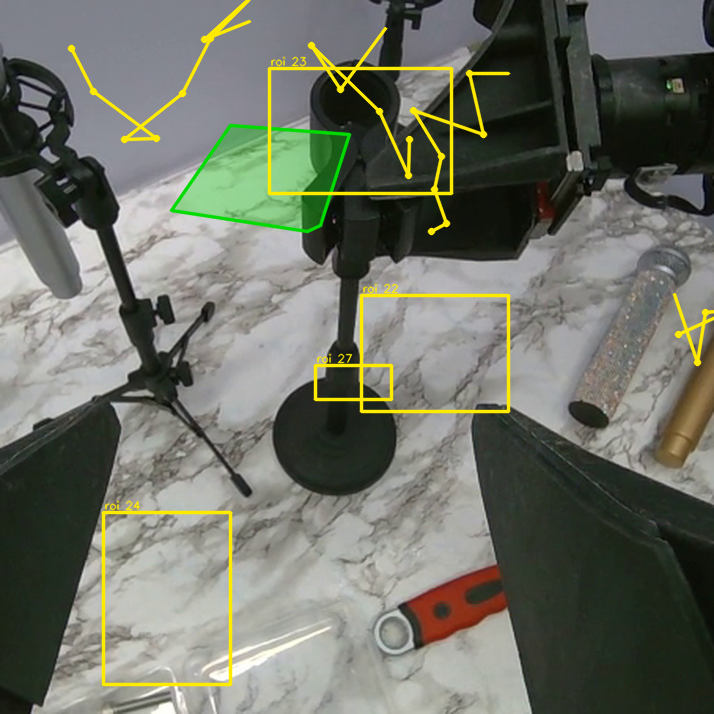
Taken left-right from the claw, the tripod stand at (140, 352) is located 0.134 m left.
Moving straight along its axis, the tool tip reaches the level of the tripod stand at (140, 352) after 0.214 m.
